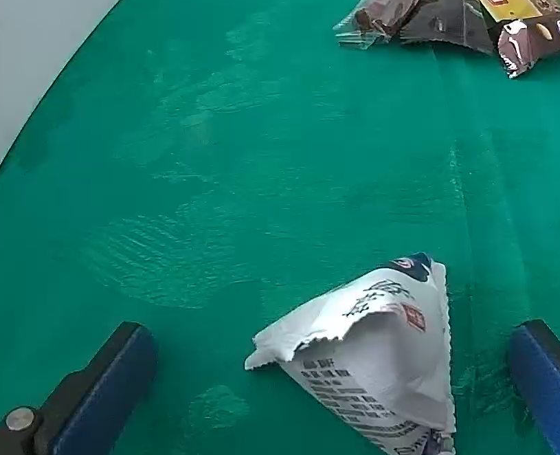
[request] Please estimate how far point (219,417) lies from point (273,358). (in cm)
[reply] 2.3 cm
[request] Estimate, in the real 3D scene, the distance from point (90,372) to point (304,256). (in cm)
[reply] 6.9 cm
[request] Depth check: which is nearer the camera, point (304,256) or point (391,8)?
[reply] Point (304,256)
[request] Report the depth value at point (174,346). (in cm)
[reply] 11.5 cm
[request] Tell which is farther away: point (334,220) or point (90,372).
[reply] Point (334,220)
